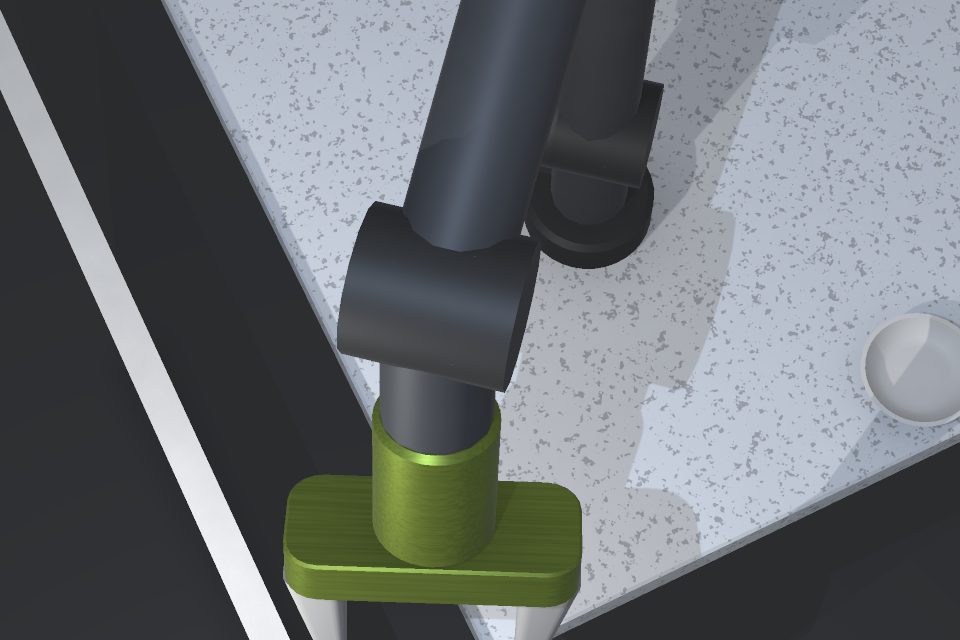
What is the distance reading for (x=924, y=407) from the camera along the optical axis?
138.4cm

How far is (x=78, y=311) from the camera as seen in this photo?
2310 millimetres

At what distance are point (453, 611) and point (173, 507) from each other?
307 mm

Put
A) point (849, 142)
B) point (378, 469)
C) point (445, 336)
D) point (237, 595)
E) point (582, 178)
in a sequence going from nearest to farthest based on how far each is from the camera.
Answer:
point (445, 336), point (378, 469), point (237, 595), point (582, 178), point (849, 142)

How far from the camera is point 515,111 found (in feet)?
2.837

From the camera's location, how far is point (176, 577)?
2.204 meters

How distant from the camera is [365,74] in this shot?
4.847 ft

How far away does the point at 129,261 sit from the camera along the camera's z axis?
2.330m

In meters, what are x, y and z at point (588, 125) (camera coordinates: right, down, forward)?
(0.063, -0.114, 1.274)

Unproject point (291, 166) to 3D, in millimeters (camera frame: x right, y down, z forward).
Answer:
(-126, -102, 1453)

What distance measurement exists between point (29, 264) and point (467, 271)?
5.061 feet

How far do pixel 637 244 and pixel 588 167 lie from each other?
0.131 meters

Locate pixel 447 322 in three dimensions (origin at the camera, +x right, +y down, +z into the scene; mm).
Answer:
(-13, 1, 862)

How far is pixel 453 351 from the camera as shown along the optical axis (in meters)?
0.867

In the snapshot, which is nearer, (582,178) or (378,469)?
(378,469)

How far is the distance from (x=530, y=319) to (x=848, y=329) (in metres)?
0.206

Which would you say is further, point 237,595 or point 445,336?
point 237,595

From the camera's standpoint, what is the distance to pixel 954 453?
2246 mm

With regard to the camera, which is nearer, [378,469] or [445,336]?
[445,336]

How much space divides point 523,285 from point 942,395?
598mm

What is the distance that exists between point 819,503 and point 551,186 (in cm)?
26.4

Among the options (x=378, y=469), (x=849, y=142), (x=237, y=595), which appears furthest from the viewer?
(x=849, y=142)

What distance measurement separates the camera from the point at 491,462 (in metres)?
0.945
